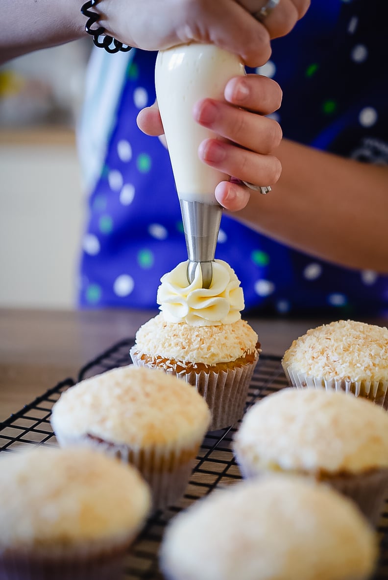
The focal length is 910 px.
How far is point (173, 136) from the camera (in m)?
0.445
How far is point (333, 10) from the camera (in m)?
0.643
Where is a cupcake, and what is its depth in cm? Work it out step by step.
Position in the image: (203, 338)
Edge pixels: (177, 266), (233, 423)
Span in the image = sqrt((233 - 177)^2 + (423 - 266)^2) = 167 px
Physical span ≈ 9.5 cm
Distance = focal length * physical span / span in the image = 910 * 9.5 / 167 = 51.8 cm
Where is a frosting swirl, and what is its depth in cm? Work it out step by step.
Position in the image: (202, 298)
Edge pixels: (157, 295), (243, 297)
Span in the image = sqrt((243 - 157)^2 + (297 - 295)^2) = 86 px
Physical span ≈ 4.9 cm
Distance = focal length * physical span / span in the image = 910 * 4.9 / 86 = 51.8 cm
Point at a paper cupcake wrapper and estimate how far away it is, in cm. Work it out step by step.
Position in the image: (150, 466)
Edge pixels: (56, 433), (188, 479)
Span in the image = sqrt((188 - 56)^2 + (479 - 433)^2) = 140 px
Physical span ≈ 6.5 cm
Distance = focal length * physical span / span in the image = 910 * 6.5 / 140 = 42.2 cm
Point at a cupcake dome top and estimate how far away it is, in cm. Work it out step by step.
Position in the image: (132, 409)
Edge pixels: (53, 406), (209, 412)
Span in the image = sqrt((209 - 53)^2 + (412 - 406)^2) = 156 px
Physical span ≈ 7.2 cm
Distance = focal length * physical span / span in the image = 910 * 7.2 / 156 = 42.0 cm
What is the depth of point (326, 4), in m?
0.644
